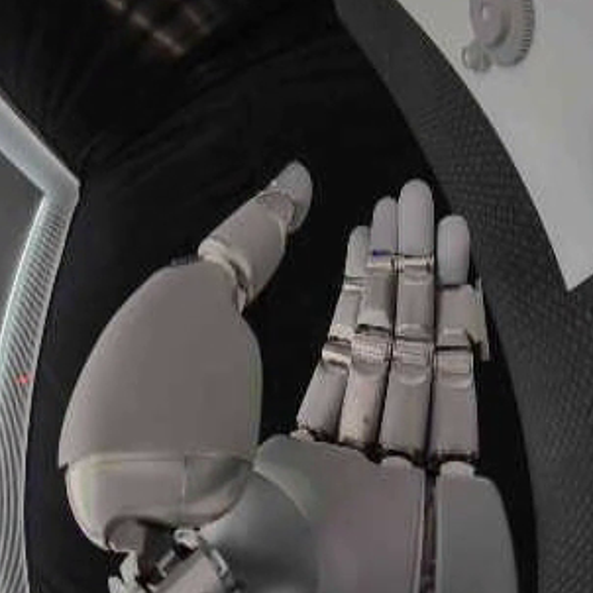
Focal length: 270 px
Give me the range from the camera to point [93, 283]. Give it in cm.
115.8
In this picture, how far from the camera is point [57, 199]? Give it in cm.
138.4
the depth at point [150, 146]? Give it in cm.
134.6
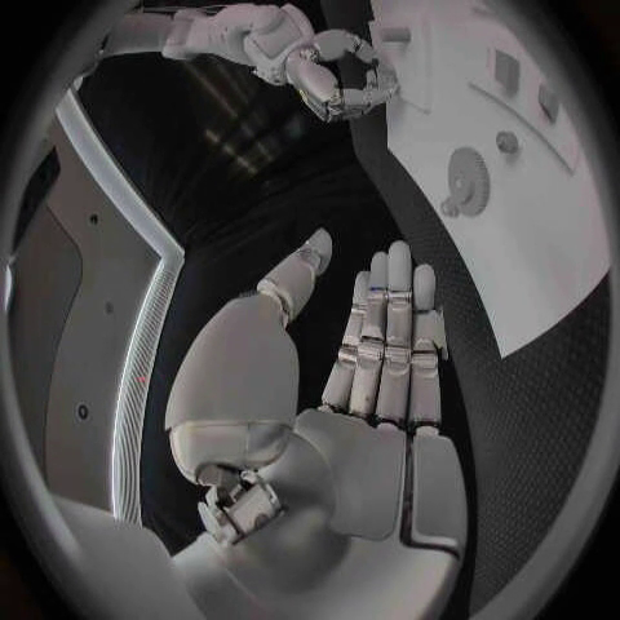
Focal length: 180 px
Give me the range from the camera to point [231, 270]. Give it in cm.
124.8
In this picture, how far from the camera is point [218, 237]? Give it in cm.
153.0
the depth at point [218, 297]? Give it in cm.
119.0
